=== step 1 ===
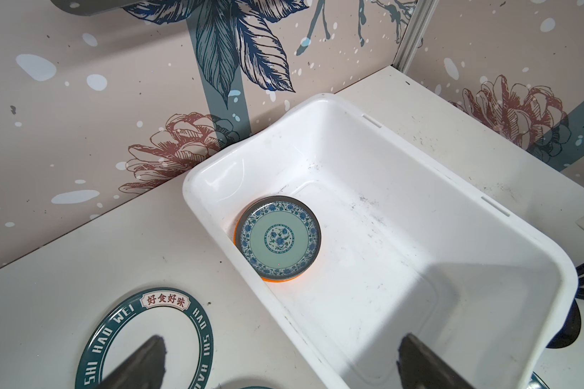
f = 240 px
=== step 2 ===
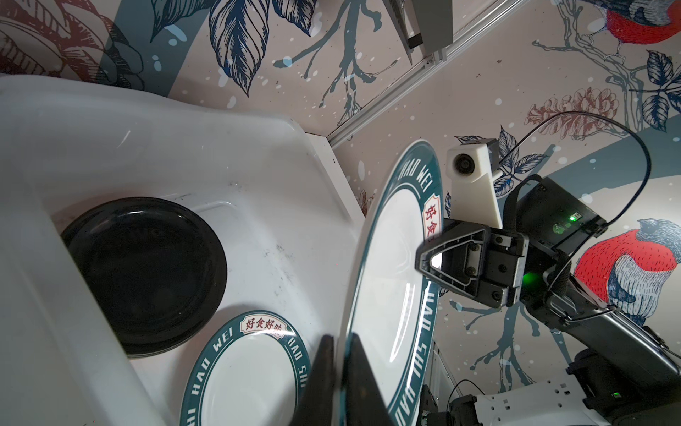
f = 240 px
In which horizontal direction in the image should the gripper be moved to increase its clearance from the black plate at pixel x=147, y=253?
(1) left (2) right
2

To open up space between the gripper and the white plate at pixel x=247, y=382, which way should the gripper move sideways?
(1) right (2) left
1

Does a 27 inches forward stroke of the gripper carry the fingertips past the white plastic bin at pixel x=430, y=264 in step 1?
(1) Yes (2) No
1

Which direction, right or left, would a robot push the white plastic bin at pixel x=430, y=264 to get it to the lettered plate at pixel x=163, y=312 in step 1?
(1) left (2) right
1

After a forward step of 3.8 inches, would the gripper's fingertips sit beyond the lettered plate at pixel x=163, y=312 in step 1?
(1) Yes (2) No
2

